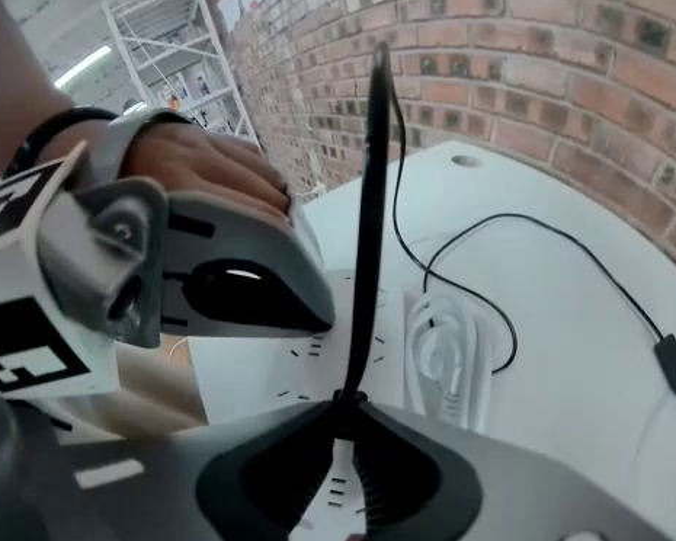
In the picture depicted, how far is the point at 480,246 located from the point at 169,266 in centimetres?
26.4

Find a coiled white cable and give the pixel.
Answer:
(447, 346)

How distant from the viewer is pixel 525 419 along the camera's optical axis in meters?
0.10

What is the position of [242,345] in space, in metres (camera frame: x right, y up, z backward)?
(-0.091, -0.069, -0.190)

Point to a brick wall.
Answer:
(585, 55)

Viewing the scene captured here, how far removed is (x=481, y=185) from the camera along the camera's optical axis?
0.29 metres

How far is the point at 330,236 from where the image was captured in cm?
27.2

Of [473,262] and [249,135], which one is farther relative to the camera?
[249,135]

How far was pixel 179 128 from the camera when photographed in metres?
0.09

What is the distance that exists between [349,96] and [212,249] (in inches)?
30.47

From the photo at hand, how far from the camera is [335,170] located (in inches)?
38.23

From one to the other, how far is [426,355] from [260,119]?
1.77 meters

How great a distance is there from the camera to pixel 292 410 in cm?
9.1

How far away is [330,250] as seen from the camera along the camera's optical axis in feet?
0.83

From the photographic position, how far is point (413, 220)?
0.863 feet

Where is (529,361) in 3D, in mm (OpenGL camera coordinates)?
(151, -68, -128)

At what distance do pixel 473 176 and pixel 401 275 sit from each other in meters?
0.25

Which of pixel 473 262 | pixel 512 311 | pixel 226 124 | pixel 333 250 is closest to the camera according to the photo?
pixel 512 311

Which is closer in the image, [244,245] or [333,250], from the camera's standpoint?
[244,245]
